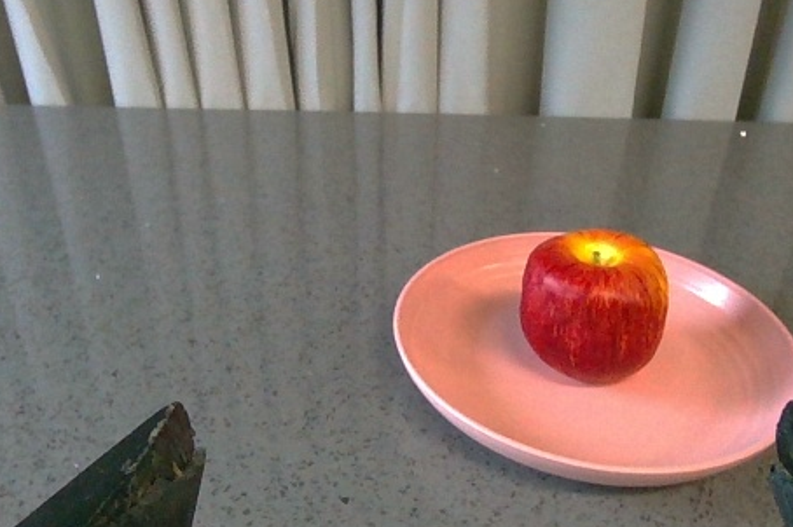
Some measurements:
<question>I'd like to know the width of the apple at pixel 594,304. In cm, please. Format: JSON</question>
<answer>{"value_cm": 6.6}</answer>
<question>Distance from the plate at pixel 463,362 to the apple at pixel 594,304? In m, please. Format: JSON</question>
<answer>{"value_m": 0.079}</answer>
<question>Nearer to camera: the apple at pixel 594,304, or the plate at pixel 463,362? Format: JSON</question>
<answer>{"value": "apple"}</answer>
